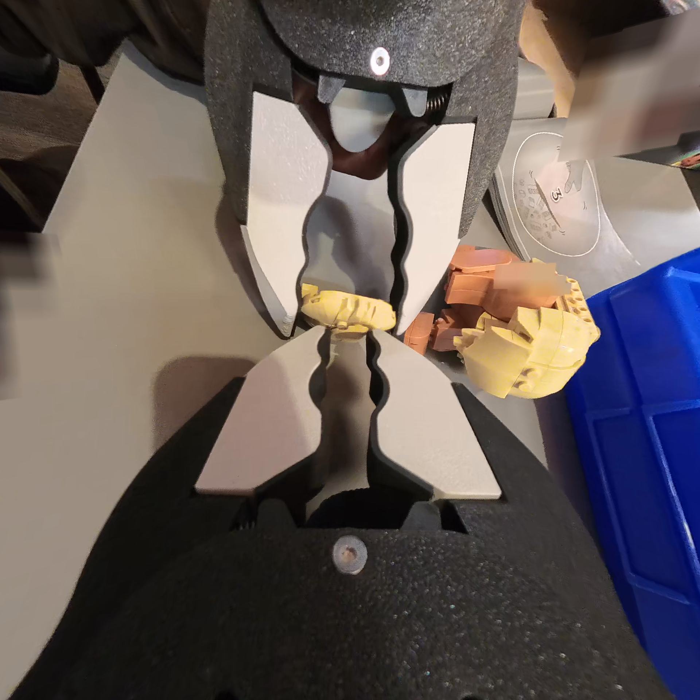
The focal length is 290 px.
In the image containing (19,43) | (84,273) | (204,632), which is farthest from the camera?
(19,43)

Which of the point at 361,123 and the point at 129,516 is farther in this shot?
the point at 361,123

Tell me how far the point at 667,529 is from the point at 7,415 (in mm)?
279

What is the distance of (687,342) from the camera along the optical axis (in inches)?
4.98

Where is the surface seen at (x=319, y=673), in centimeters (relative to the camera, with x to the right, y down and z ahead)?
(-0.4, 4.2, 3.8)

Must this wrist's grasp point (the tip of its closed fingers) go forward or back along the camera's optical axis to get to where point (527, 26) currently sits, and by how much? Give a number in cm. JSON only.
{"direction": "forward", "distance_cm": 21.6}

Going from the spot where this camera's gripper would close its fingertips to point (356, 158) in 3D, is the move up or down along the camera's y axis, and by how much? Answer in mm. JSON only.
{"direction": "up", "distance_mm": 85}

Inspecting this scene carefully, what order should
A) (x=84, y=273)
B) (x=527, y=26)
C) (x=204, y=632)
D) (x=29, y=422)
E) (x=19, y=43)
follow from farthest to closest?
(x=527, y=26) → (x=19, y=43) → (x=84, y=273) → (x=29, y=422) → (x=204, y=632)

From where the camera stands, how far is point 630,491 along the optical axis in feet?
0.460

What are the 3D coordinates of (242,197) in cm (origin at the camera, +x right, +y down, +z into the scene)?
(-3.9, -5.5, 10.6)

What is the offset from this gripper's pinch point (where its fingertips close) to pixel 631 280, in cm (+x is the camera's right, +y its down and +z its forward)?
(14.2, -2.6, 0.4)

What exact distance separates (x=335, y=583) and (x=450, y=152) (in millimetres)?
132

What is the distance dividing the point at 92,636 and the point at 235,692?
0.025m

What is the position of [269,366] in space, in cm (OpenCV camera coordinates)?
(-2.8, 0.6, 10.0)

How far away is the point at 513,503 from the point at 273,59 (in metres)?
0.135

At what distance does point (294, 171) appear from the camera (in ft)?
0.344

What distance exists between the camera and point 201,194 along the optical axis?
0.173m

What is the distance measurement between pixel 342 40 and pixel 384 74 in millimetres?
15

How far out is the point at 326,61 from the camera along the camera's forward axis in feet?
0.285

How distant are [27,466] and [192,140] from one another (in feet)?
0.628

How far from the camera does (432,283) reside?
0.136 m

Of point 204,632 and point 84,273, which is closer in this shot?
point 204,632

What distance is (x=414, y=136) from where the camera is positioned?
4.44 inches

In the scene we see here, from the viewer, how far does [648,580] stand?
13.0 cm

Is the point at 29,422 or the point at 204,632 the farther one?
the point at 29,422

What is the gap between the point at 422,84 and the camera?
9.4cm

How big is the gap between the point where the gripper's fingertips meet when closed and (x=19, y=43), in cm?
32.8
